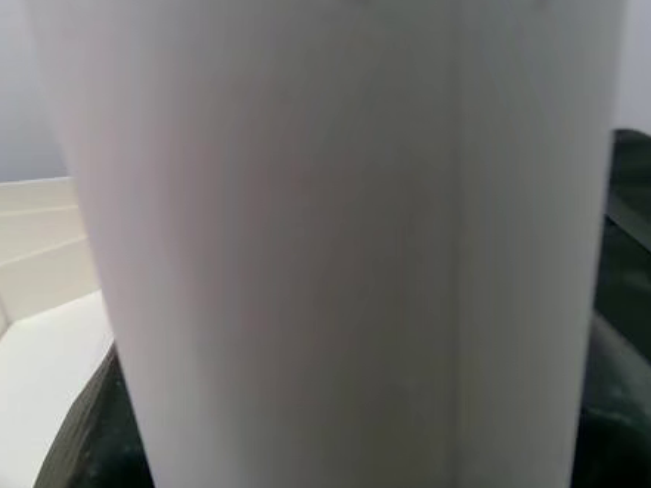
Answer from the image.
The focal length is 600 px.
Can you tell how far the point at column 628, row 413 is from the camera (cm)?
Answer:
6.6 cm
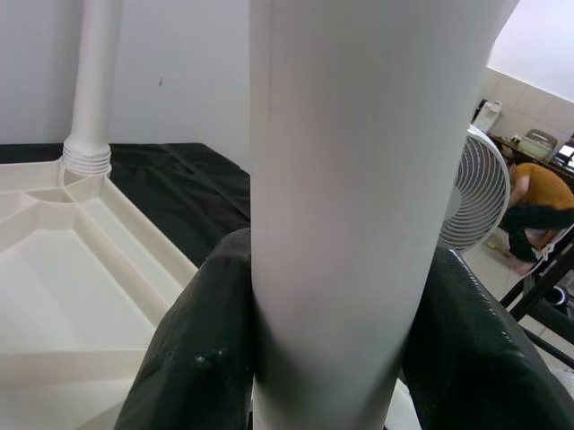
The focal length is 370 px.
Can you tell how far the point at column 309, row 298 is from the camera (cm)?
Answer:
5.8 cm
